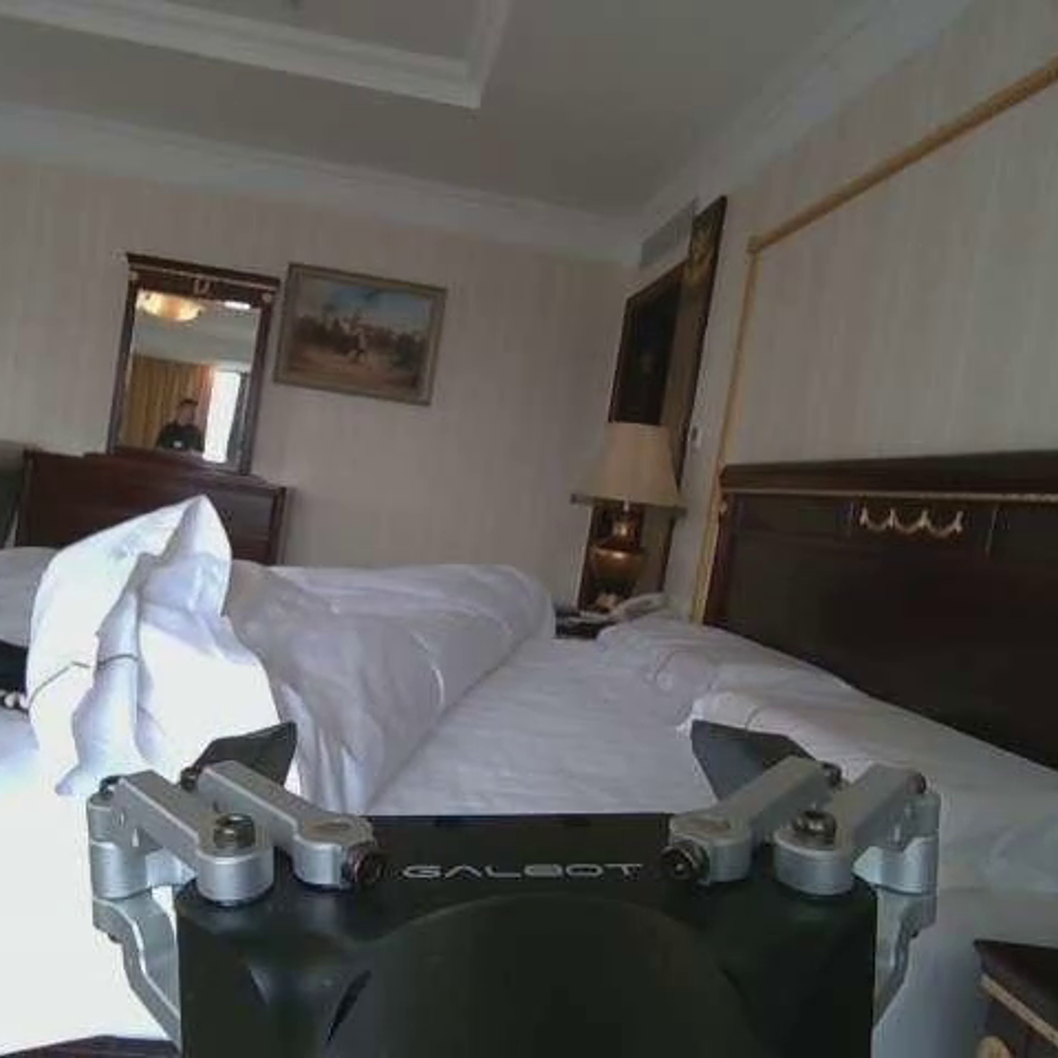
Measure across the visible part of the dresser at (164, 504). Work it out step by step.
Physical size ≈ 116.6 cm
Endpoints: (23, 494), (285, 513)
Size in the image = √((285 − 23)² + (513 − 494)²) = 263 px
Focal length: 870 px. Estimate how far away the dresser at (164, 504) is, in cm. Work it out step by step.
Depth = focal length × physical size / size in the image = 870 × 116.6 / 263 = 385.7 cm
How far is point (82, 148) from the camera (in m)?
4.254
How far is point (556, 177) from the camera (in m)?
4.081
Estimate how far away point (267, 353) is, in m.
4.395
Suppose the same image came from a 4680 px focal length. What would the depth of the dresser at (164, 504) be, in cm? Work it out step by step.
Depth = focal length × physical size / size in the image = 4680 × 116.6 / 263 = 2074.9 cm
